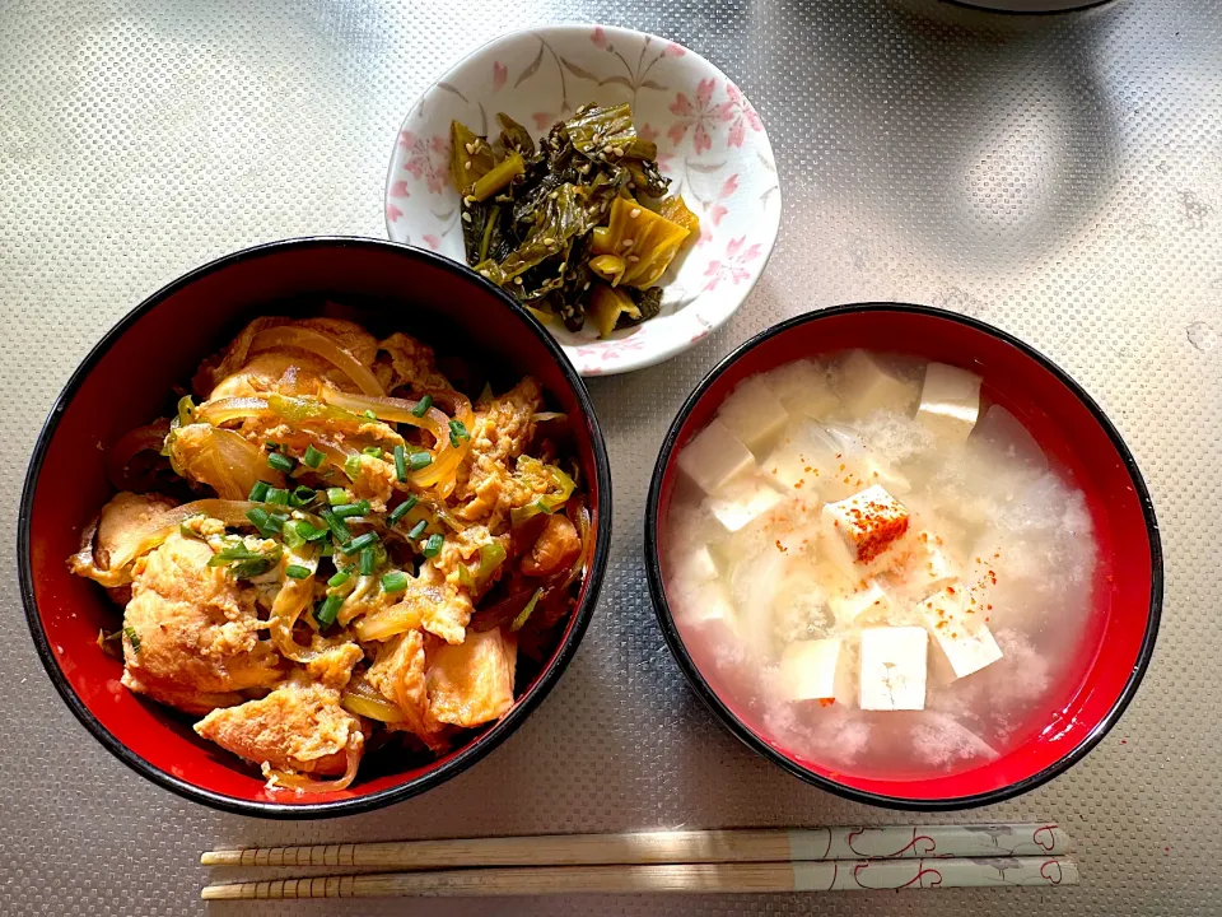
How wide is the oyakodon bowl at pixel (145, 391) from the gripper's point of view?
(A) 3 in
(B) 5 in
B
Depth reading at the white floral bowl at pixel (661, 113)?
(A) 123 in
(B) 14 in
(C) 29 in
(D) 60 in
B
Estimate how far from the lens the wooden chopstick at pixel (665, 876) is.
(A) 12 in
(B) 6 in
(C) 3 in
A
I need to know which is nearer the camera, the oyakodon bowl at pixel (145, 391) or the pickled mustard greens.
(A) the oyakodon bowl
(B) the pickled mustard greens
A
